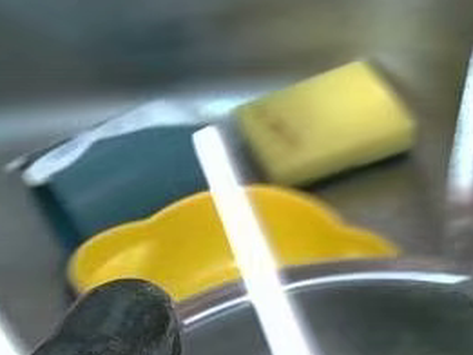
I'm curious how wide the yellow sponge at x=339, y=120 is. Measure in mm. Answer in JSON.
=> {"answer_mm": 94}
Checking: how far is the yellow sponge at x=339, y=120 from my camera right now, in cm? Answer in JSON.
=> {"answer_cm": 44.2}
